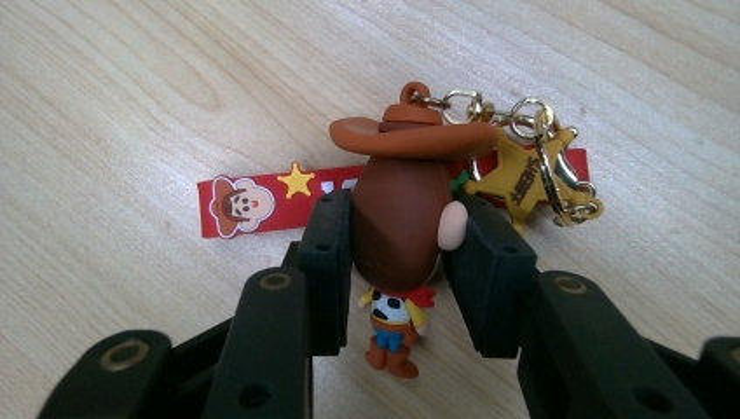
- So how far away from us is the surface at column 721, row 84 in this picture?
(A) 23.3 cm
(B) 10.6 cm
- (B) 10.6 cm
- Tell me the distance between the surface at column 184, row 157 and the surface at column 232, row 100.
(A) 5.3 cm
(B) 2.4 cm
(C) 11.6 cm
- (B) 2.4 cm
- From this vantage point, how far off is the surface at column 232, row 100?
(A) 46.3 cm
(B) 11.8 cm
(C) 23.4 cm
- (B) 11.8 cm
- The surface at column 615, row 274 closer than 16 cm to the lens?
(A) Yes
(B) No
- (A) Yes
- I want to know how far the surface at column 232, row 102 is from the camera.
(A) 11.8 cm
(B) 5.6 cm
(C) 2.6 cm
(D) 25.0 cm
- (A) 11.8 cm
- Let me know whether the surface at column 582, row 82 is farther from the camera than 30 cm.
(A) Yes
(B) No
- (B) No
